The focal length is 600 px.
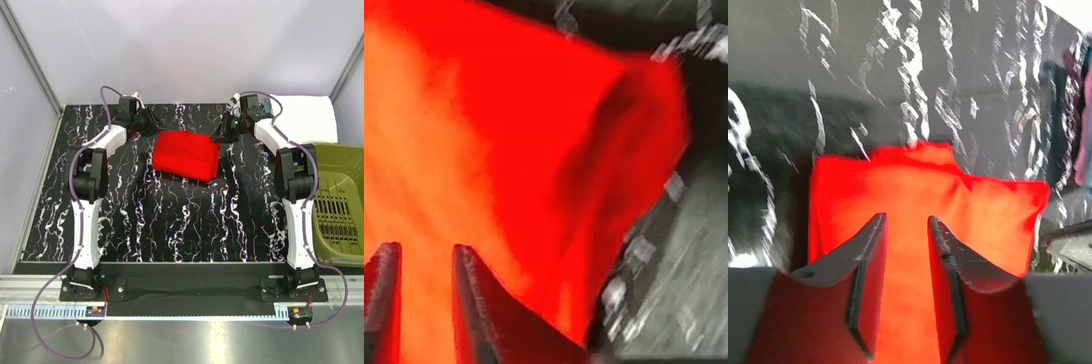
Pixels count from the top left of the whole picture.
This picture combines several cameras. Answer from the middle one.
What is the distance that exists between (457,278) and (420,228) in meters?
0.072

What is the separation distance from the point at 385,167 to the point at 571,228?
0.066 metres

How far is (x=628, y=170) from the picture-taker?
16.2cm

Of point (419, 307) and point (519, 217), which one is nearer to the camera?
point (519, 217)

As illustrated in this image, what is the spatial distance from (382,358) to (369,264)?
0.143 ft

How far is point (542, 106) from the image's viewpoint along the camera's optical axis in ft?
0.506

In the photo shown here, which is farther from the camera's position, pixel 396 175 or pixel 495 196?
pixel 396 175

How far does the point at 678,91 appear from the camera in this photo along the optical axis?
163 mm

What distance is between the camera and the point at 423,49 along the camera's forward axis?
165 millimetres

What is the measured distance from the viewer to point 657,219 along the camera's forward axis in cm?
17.8

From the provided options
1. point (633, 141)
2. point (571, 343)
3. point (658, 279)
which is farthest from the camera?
point (658, 279)

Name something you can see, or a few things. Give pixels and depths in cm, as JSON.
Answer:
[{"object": "red t-shirt", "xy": [381, 141], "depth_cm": 18.5}]

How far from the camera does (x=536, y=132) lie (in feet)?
0.510

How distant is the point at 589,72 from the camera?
15.0 centimetres

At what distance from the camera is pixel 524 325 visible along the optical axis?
0.093m

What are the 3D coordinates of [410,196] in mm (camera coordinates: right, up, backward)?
(-43, -5, -185)

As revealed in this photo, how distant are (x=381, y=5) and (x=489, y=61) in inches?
1.65

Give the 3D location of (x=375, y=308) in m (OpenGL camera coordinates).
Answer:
(-0.029, -0.021, -0.097)
